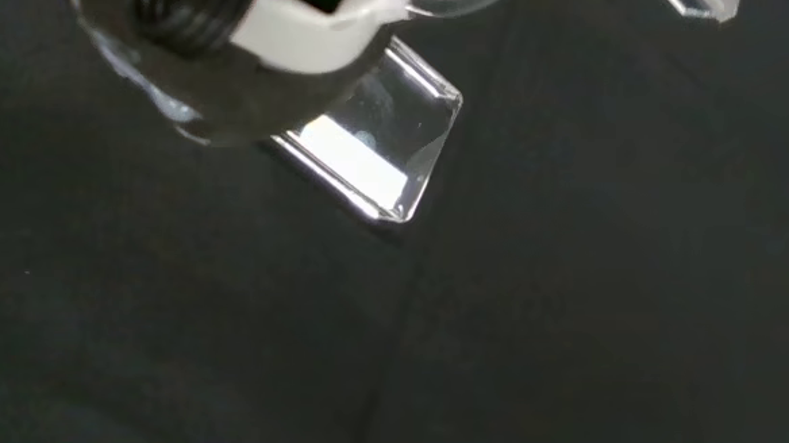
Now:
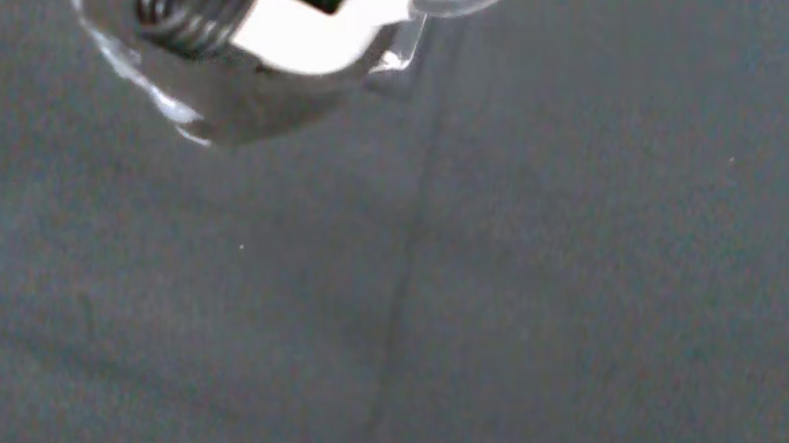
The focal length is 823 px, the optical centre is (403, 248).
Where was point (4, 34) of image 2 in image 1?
[124, 158]
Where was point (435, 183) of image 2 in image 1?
[408, 316]
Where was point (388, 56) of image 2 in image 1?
[392, 206]
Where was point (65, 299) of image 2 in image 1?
[142, 379]
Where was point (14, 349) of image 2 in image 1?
[103, 414]
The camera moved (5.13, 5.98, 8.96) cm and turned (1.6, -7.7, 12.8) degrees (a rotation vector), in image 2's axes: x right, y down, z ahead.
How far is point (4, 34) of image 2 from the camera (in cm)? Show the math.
Match in image 1: (124, 158)
Lens distortion: small
With the camera's turn undone = (124, 158) rotated by (-1.6, 7.7, -12.8) degrees = (232, 233)
Shift in x = 232 - 4 = 228 px
Pixels from centre = 232 - 403 = -171 px
Depth = (focal length * move right - pixels from centre * move ahead) / shift = (823 * 5.13 - (-171) * 8.96) / 228 = (4221.99 - (-1532.16)) / 228 = 5754.15 / 228 = 25.2 cm
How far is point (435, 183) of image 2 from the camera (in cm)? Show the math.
Match in image 1: (408, 316)
Lens distortion: small
With the camera's turn undone = (408, 316) rotated by (-1.6, 7.7, -12.8) degrees = (536, 325)
Shift in y = 325 - 183 = 142 px
Pixels from centre = 325 - 248 = 77 px
Depth = (focal length * move down - pixels from centre * move ahead) / shift = (823 * 5.98 - 77 * 8.96) / 142 = (4921.54 - 689.92) / 142 = 4231.62 / 142 = 29.8 cm
